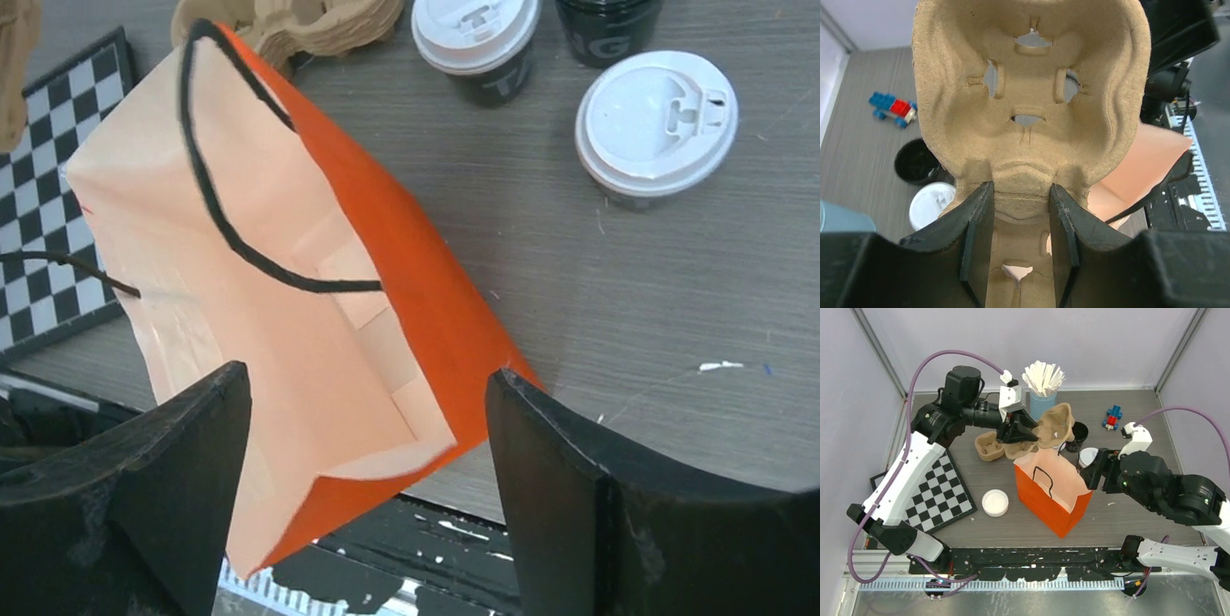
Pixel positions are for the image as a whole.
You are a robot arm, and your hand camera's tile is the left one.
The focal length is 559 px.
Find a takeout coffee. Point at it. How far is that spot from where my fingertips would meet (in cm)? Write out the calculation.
Where the fingertips would meet: at (366, 382), depth ≈ 14.9 cm
Takeout coffee: at (654, 120), depth ≈ 33.0 cm
Ahead = object depth - fingertip depth = 33.0 - 14.9 = 18.1 cm
Right of the fingertips ≈ 16.8 cm
Down from the fingertips ≈ -13.3 cm
Distance = sqrt(ahead^2 + right^2 + down^2) = sqrt(18.1^2 + 16.8^2 + (-13.3)^2) = 28.0 cm
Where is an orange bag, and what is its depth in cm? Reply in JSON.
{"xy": [419, 307], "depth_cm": 22.7}
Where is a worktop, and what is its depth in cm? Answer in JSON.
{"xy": [792, 281], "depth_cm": 38.1}
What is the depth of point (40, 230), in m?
0.625
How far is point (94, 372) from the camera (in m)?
0.601
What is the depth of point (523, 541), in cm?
11.3
